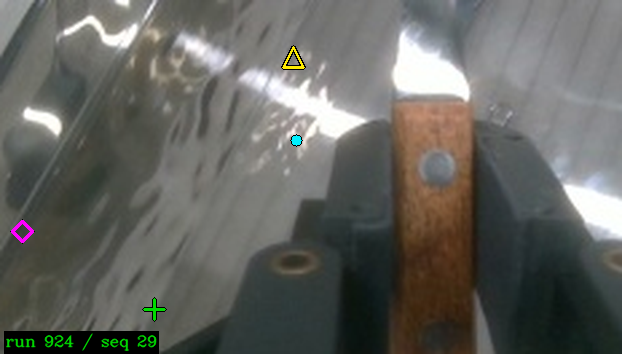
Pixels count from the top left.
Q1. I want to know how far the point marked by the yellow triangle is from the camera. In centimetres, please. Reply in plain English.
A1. 19.5 cm, roughly.

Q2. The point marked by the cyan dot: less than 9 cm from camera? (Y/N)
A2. N.

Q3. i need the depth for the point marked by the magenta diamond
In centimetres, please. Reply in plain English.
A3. It's 12.1 cm away.

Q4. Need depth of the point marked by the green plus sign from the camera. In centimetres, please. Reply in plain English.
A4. It's roughly 18.6 cm from the lens.

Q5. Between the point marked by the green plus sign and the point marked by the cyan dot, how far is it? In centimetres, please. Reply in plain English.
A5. Estimated: 6.7 cm.

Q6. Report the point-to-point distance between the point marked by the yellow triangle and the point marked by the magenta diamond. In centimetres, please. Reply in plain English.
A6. I get 10.3 cm.

